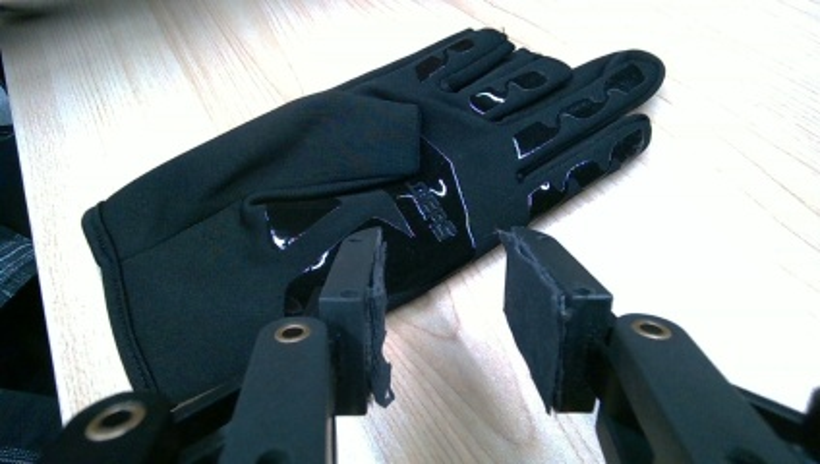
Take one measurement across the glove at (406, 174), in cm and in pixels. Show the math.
Physical size ~ 21.6 cm
Opposite edges: (109, 308), (660, 62)
Size in pixels = sqrt((660 - 109)**2 + (308 - 62)**2) = 603 px
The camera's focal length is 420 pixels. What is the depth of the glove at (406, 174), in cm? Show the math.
Depth = focal length * physical size / size in pixels = 420 * 21.6 / 603 = 15.0 cm
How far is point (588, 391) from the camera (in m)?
0.07
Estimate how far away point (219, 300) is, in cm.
12.0
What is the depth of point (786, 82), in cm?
17.4
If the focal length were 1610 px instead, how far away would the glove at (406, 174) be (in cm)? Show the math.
Depth = focal length * physical size / size in pixels = 1610 * 21.6 / 603 = 57.7 cm
